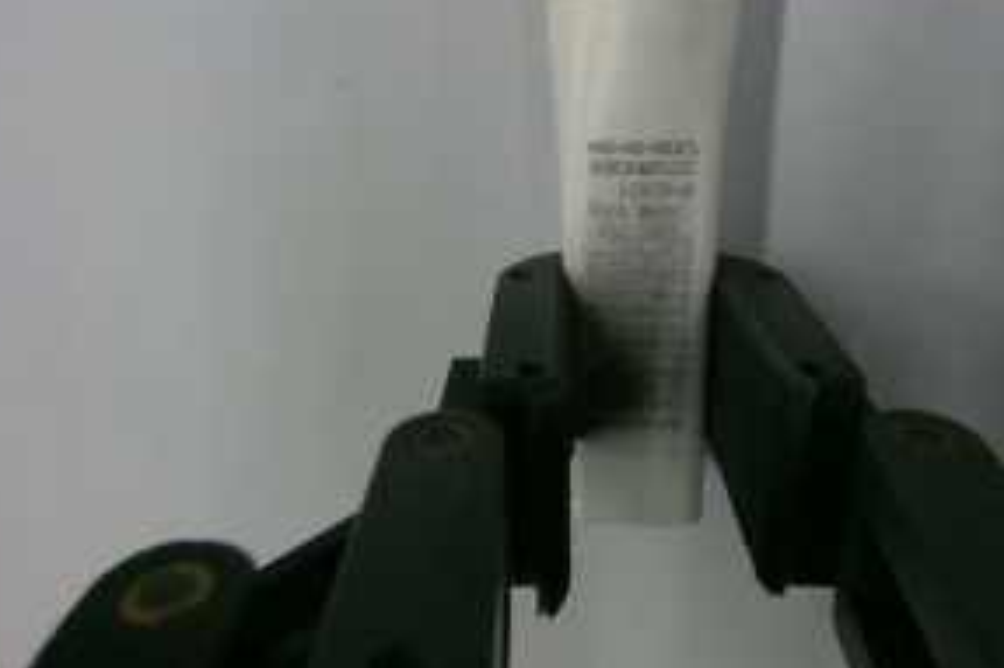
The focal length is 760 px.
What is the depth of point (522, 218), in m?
0.13
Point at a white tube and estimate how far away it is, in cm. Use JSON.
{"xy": [638, 110], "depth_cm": 8.4}
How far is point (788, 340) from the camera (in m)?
0.08
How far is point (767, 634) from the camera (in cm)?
12.4
